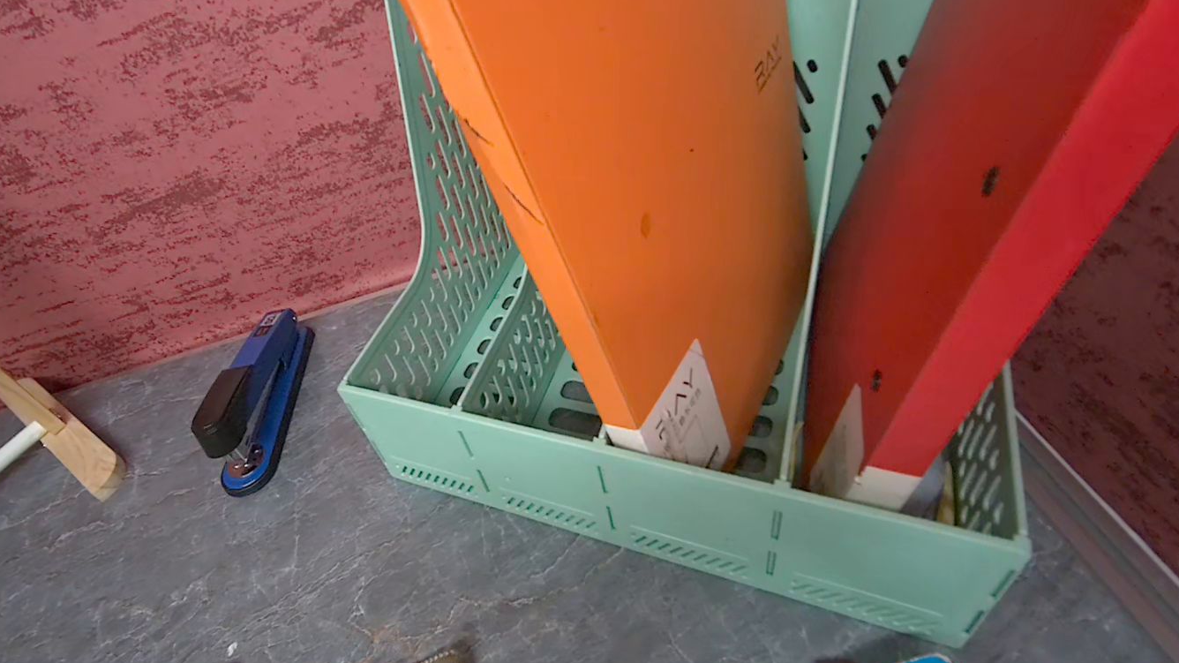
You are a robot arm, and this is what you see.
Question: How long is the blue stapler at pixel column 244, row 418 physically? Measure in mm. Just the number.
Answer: 136

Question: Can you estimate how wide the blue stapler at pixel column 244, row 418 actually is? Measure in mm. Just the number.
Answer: 62

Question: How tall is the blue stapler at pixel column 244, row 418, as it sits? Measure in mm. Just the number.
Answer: 59

